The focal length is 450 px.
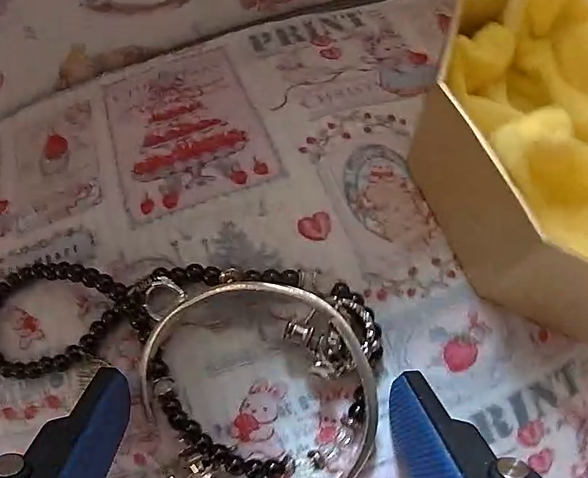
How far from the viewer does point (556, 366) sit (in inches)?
4.77

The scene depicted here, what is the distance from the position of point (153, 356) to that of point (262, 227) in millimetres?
51

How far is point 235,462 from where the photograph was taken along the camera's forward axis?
0.105m

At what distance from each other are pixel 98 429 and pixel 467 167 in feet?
0.359

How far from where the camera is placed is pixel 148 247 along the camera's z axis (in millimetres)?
136

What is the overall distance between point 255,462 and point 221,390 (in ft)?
0.077

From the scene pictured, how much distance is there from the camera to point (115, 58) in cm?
16.5

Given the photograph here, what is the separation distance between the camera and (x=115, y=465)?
0.111 metres

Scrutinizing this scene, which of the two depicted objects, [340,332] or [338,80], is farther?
[338,80]

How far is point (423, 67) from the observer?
0.543 feet

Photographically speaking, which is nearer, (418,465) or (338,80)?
(418,465)

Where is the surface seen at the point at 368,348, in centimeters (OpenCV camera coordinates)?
(2.1, 3.0, 12.1)

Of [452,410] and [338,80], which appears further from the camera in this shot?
[338,80]

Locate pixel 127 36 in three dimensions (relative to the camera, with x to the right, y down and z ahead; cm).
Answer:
(-6.5, -8.2, 15.8)

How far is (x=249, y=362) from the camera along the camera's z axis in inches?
4.89

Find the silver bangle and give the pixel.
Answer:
(266, 392)

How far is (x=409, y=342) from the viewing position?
127 millimetres

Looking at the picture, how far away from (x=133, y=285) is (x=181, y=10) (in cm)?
11.0
